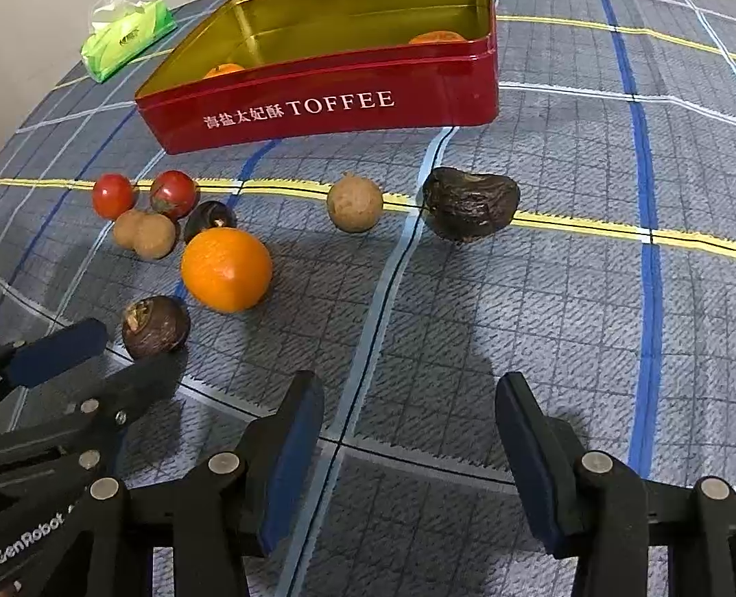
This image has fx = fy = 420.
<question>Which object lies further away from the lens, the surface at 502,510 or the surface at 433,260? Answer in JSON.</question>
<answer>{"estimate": "surface at 433,260"}</answer>
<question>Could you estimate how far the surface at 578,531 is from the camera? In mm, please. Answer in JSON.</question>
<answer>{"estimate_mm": 59}</answer>
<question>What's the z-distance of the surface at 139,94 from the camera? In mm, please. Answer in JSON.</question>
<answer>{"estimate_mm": 237}</answer>
